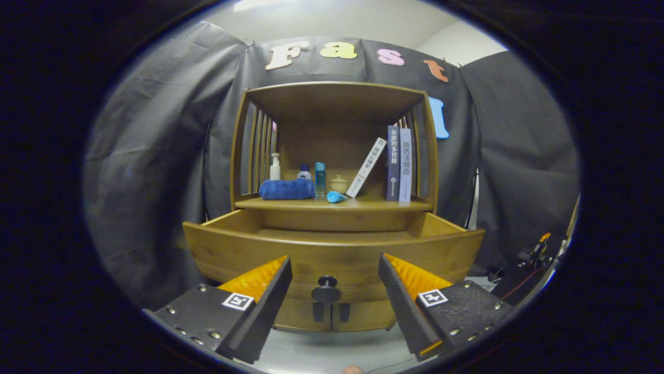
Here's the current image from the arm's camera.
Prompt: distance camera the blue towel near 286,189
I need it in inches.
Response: 19

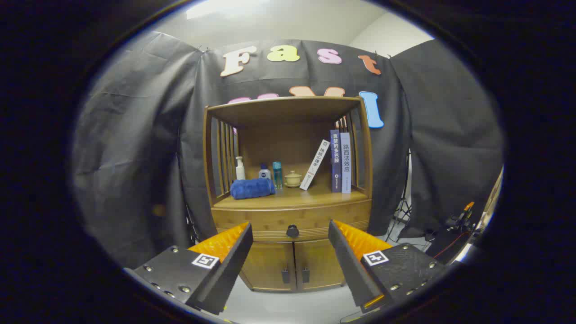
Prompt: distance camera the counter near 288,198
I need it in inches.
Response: 21

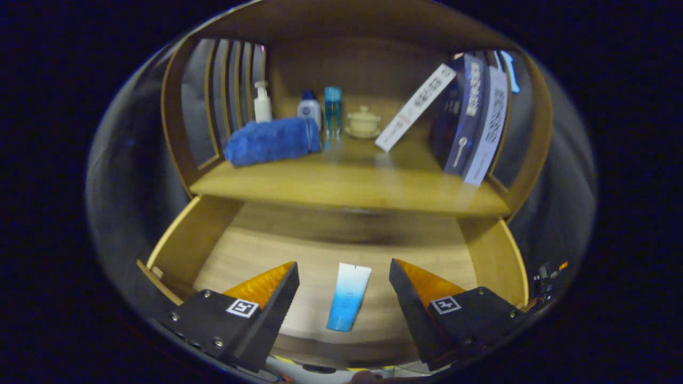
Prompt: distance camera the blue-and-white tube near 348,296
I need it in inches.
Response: 7

